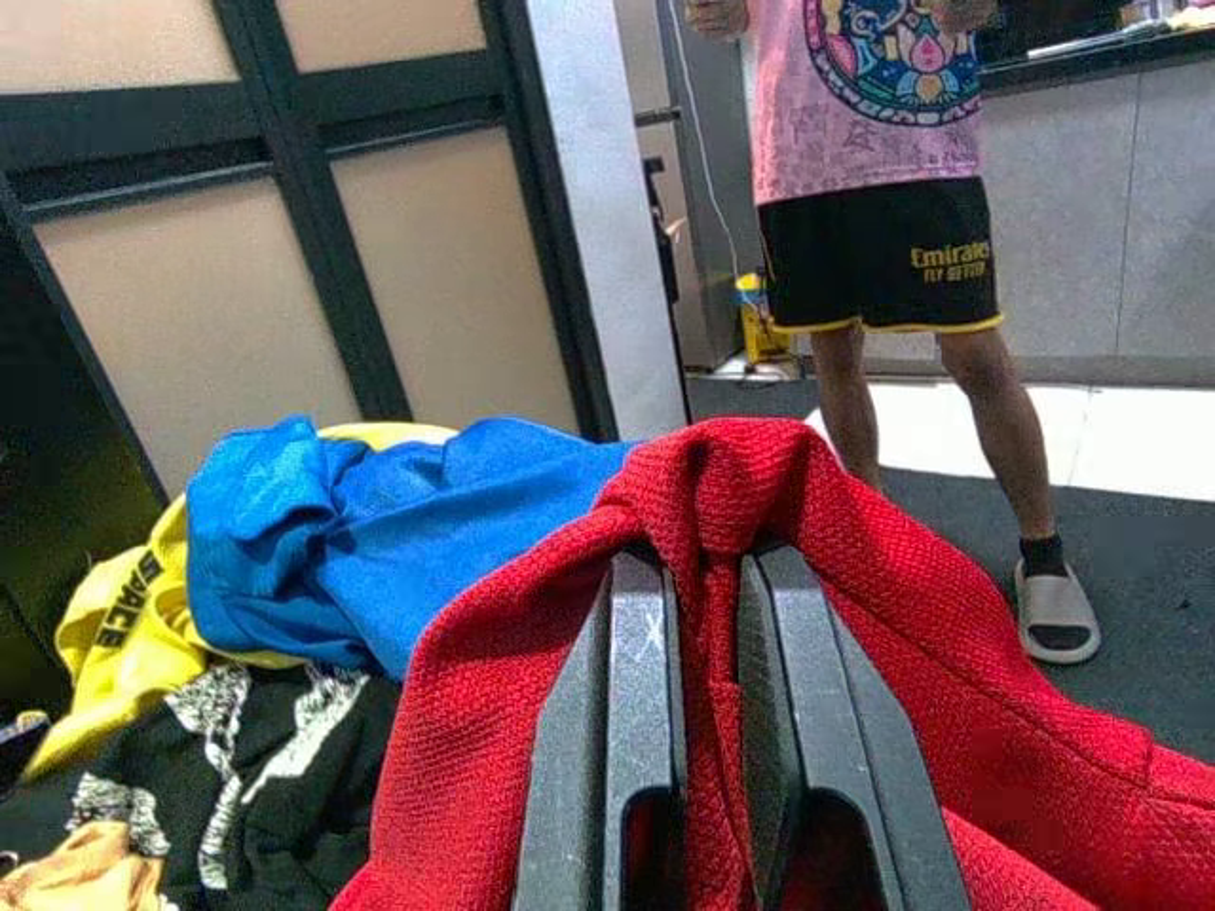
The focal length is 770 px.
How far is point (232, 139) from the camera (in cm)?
86.1
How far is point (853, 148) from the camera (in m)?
1.080
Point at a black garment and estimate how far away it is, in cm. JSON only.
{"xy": [242, 782], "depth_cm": 30.5}
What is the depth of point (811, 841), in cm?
7.3
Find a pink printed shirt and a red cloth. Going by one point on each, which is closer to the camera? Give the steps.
Pink printed shirt: at (866, 95), depth ≈ 104.2 cm
Red cloth: at (1060, 796), depth ≈ 10.5 cm
Depths: 10.5 < 104.2
Closer: red cloth
